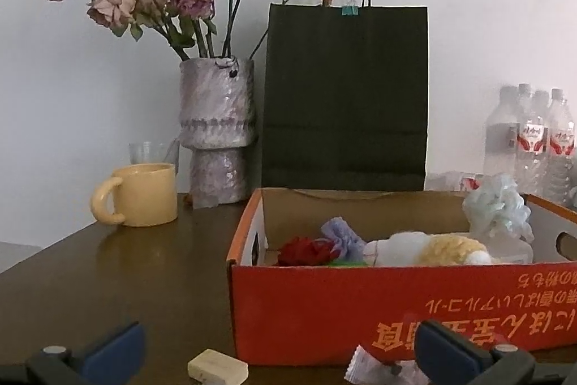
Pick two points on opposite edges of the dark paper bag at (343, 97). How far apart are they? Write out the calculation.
Actual size ≈ 25.1 cm
Opposite edges: (264, 96), (427, 99)
Size in pixels = √((427 - 264)² + (99 - 96)²) = 163 px
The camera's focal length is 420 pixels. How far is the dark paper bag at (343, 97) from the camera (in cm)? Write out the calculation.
Distance = focal length · actual size / size in pixels = 420 · 25.1 / 163 = 64.7 cm
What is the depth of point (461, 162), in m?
0.73
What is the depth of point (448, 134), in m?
0.72
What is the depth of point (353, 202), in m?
0.46
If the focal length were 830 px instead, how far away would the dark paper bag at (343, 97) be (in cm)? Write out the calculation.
Distance = focal length · actual size / size in pixels = 830 · 25.1 / 163 = 127.8 cm
